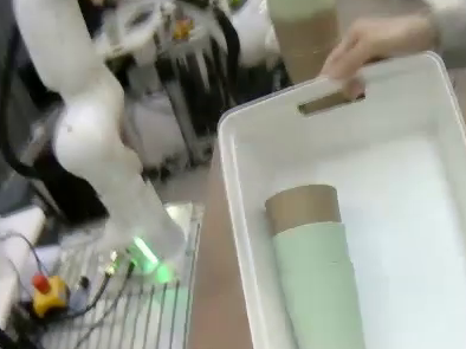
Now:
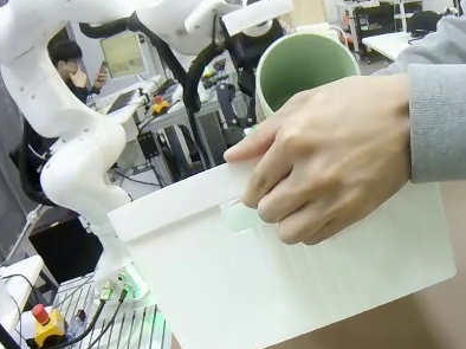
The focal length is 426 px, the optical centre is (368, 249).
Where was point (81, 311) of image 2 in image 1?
[84, 278]
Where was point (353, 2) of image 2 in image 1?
out of view
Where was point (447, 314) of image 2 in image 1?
out of view
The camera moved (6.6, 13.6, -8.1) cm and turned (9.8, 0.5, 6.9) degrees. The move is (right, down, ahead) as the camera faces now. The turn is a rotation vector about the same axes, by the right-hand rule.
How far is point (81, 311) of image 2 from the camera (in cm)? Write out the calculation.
Same point in image 1: (84, 278)
Lens distortion: too large to triangulate
Estimated depth ≈ 89.3 cm
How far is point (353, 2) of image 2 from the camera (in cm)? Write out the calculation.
Same point in image 1: out of view, so can't triangulate
Estimated depth ≈ 520.9 cm
